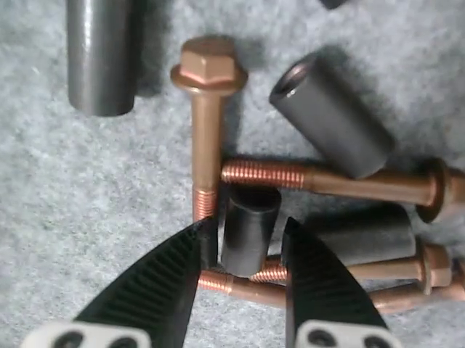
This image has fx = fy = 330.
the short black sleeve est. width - 1.7cm
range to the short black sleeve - 10.7cm
